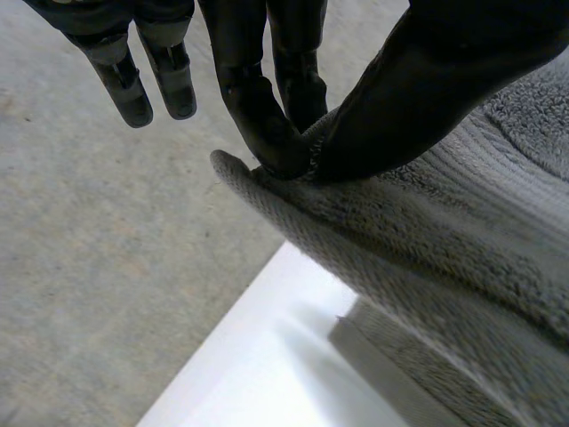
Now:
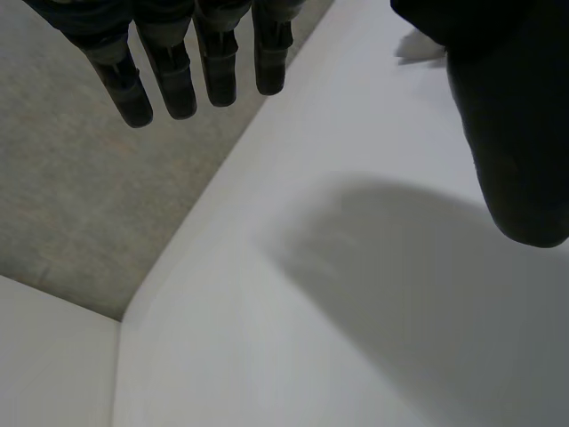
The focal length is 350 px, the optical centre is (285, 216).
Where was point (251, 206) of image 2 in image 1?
[274, 373]
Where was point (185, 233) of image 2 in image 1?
[189, 377]
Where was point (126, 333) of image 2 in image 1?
out of view
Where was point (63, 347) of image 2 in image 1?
out of view
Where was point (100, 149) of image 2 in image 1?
[111, 268]
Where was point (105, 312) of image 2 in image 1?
out of view
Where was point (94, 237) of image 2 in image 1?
[83, 371]
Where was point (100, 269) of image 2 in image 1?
[80, 414]
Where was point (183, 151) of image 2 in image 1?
[201, 276]
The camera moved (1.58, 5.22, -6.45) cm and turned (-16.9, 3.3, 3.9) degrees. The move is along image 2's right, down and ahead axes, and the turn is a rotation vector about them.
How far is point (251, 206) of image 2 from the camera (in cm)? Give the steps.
Same point in image 1: (274, 373)
Lens distortion: small
Without the rotation = (274, 373) rotated by (16.9, -3.3, -3.9) degrees = (262, 262)
Parallax in y = 262 - 206 = 56 px
Pixels from centre = 262 - 216 = 46 px
Depth = (focal length * move down - pixels from centre * move ahead) / parallax = (350 * 5.22 - 46 * (-6.45)) / 56 = (1827 - (-296.7)) / 56 = 2123.7 / 56 = 37.9 cm
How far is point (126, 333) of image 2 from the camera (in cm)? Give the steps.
Same point in image 1: out of view, so can't triangulate
Depth by eye ≈ 51.9 cm
